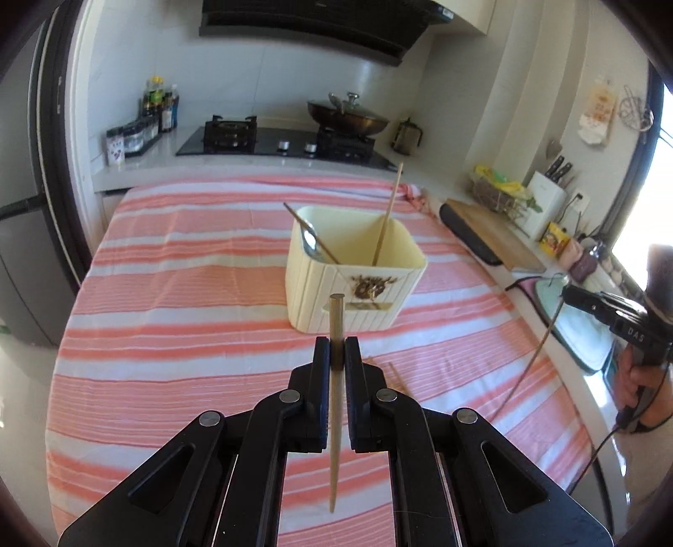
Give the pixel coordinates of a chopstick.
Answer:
[335, 404]

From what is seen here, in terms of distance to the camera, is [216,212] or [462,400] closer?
[462,400]

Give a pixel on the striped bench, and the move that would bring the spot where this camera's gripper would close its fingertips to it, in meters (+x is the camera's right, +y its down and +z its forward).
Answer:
[168,316], offset (-0.226, 0.017, 0.170)

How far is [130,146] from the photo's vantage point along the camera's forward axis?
0.517 metres

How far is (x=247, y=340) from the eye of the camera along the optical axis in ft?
1.031

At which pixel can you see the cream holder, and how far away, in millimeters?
(353,274), 283 millimeters

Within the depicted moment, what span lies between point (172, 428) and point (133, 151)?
30.29 inches

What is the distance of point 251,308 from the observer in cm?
35.3

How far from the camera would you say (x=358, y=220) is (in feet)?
1.252

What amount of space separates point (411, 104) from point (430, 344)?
4.143ft

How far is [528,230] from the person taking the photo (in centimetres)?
79.8

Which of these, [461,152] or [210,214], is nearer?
[210,214]

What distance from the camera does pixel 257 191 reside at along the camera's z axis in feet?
1.933

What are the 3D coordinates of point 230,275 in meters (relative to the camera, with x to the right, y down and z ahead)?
(-0.163, -0.004, 0.386)

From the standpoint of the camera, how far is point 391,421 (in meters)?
0.069

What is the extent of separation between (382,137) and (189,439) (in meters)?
1.418

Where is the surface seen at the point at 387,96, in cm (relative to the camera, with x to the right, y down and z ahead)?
(26.2, -90.3, 104.3)

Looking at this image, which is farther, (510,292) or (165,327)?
(510,292)

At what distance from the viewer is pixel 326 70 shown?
0.897 m

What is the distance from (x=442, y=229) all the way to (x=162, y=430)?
2.538 feet
